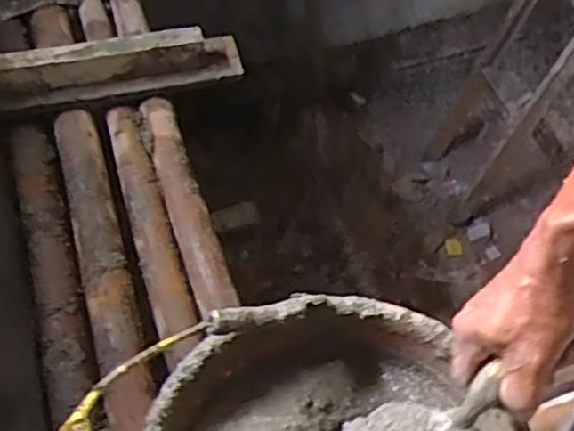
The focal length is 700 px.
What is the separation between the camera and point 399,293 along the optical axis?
265.8cm

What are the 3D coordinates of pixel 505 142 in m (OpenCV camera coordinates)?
(0.820, -0.273, 2.635)

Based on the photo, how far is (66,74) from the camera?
998mm

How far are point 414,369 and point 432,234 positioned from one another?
2.20m

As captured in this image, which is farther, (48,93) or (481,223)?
(481,223)

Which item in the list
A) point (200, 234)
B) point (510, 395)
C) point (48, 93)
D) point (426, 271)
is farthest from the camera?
point (426, 271)

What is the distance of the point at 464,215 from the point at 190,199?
202.1cm

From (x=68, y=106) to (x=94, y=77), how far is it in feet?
0.20

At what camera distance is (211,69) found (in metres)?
1.04

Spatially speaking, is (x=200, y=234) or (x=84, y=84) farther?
(x=84, y=84)

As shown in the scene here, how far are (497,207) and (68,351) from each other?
2.30 metres

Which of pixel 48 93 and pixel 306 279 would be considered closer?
pixel 48 93

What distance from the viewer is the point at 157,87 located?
103.6cm

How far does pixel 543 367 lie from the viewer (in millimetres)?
440

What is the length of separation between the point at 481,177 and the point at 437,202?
19.6 centimetres

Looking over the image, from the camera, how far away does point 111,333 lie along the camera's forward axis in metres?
0.83

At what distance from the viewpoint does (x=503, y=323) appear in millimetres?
448

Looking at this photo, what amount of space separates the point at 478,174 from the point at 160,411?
249.4 cm

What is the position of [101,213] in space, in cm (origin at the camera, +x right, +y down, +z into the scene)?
(-24.5, -0.3, 91.0)

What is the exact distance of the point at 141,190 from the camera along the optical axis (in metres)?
0.96

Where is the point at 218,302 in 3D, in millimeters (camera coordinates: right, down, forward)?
(-87, 110, 884)

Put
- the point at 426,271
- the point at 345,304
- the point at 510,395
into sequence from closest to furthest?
the point at 510,395 → the point at 345,304 → the point at 426,271

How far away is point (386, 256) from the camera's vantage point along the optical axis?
2.66 metres
